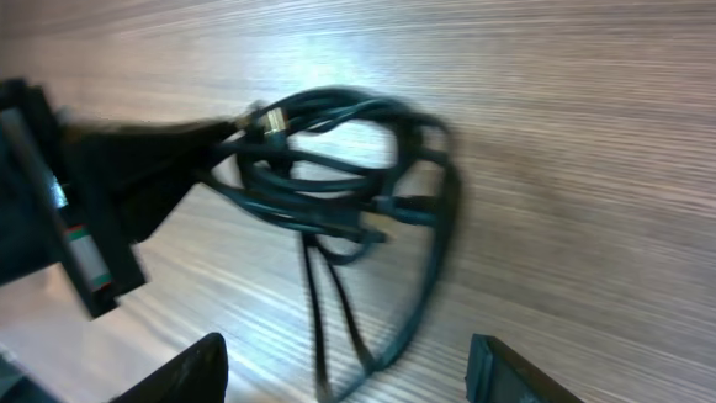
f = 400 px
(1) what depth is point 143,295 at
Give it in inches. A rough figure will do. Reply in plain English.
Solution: 19 in, roughly.
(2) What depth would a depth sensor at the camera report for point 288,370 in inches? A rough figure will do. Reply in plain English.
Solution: I'd say 15 in.
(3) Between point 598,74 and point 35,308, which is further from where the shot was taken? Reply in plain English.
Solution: I'd go with point 35,308.
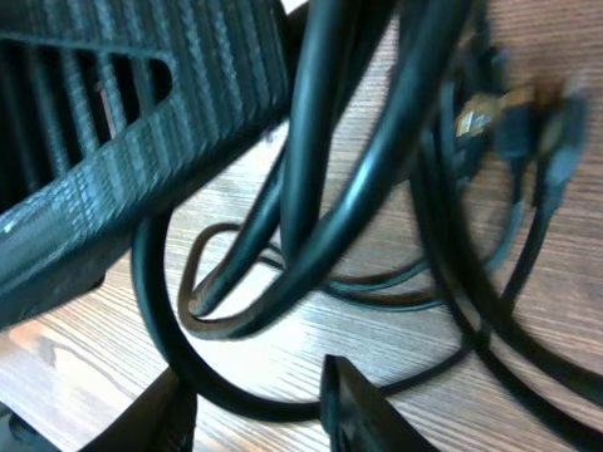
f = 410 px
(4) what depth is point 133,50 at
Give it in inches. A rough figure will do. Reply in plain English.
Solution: 2 in, roughly.
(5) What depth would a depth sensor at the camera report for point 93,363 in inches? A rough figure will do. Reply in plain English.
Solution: I'd say 16 in.
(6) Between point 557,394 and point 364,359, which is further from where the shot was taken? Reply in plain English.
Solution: I'd go with point 364,359.
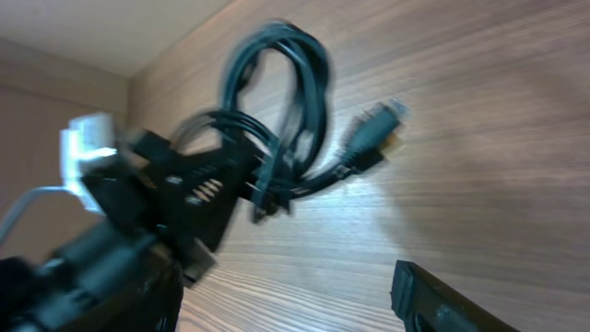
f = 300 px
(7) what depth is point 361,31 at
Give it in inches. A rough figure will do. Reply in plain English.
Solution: 15 in, roughly.
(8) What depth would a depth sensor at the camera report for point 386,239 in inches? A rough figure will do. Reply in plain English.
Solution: I'd say 13 in.
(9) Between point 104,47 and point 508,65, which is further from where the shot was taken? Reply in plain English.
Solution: I'd go with point 104,47.
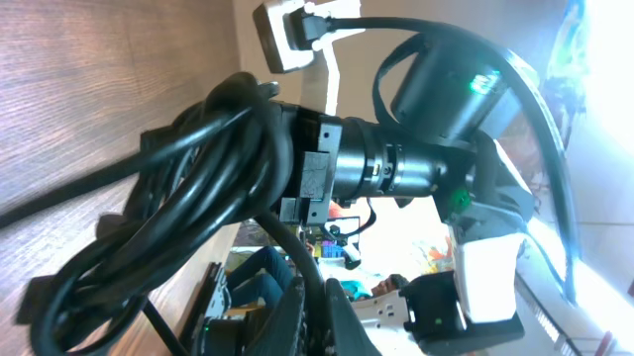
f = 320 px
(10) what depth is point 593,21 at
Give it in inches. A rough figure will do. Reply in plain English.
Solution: 81 in, roughly.
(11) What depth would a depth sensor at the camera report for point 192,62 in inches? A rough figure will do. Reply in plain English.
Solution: I'd say 21 in.
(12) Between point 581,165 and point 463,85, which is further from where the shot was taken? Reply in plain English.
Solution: I'd go with point 581,165.
